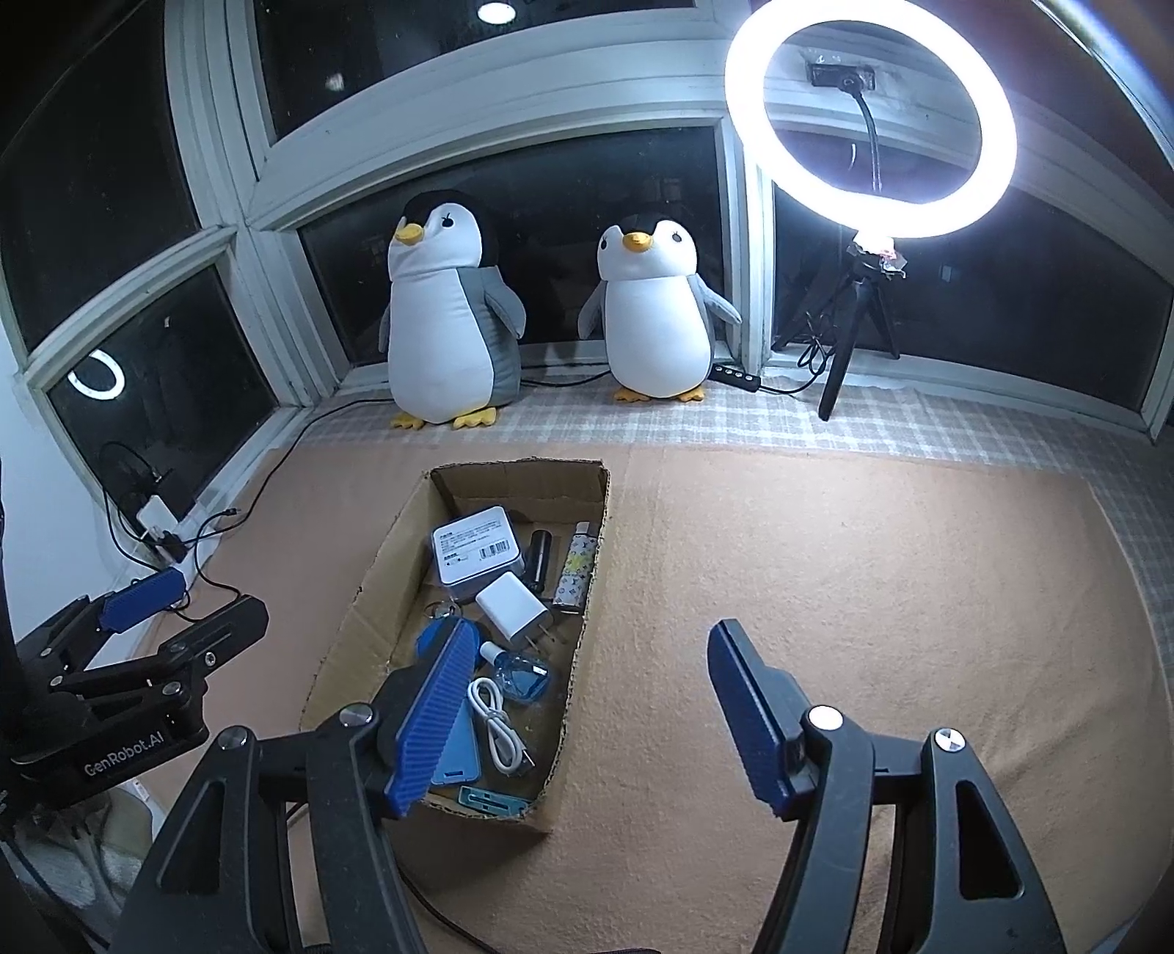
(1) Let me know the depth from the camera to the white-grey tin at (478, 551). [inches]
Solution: about 13.6 in
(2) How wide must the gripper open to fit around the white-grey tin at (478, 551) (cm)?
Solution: about 6.6 cm
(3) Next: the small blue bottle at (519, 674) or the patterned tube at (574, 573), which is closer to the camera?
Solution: the small blue bottle
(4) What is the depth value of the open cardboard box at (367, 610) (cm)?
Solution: about 30.2 cm
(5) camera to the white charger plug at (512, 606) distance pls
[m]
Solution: about 0.310 m
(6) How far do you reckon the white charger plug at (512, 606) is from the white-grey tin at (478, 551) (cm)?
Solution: about 6.0 cm
